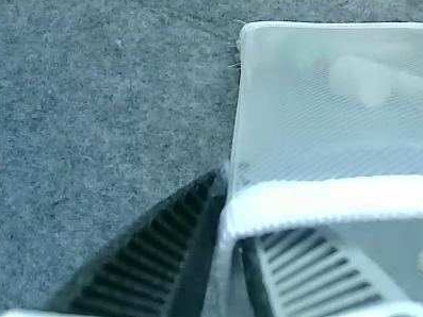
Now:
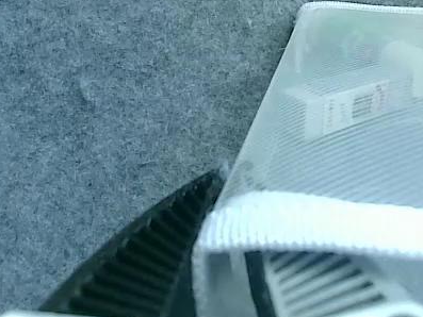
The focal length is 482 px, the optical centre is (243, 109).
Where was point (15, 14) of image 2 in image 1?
out of view
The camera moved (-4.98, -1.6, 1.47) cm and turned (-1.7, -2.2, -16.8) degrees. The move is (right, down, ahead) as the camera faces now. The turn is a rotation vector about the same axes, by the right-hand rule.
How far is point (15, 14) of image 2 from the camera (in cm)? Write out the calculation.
In image 1: out of view, so can't triangulate
Depth by eye ~ 28.0 cm
